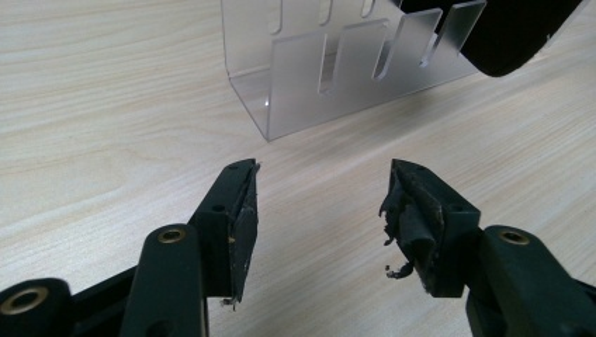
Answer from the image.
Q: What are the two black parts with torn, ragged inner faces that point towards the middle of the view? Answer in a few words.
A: Gripper fingers
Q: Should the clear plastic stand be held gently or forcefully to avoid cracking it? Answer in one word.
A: Gently
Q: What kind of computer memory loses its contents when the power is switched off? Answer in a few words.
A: Volatile memory, such as RAM
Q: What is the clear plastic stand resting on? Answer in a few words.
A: A pale wood-grain surface
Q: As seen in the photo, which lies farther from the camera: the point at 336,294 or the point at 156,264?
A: point at 336,294
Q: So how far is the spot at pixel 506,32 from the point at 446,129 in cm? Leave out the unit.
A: 7.0
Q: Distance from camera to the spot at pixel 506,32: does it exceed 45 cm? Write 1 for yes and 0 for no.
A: 0
